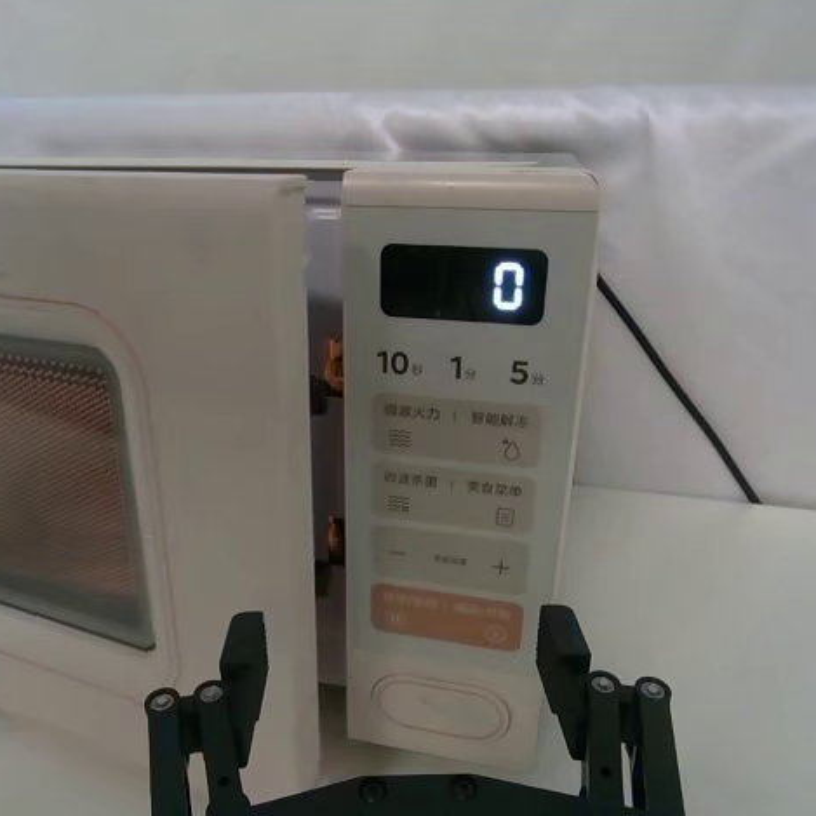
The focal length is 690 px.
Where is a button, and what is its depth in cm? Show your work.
Location: (427, 703)
Edges: (371, 694), (509, 720)
Apparent size = √((509 − 371)² + (720 − 694)²) = 140 px
Real size ≈ 5.8 cm
Distance from the camera = focal length × real size / apparent size = 690 × 5.8 / 140 = 28.6 cm
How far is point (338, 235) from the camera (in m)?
0.225
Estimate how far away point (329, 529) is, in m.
0.270
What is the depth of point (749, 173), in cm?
44.7
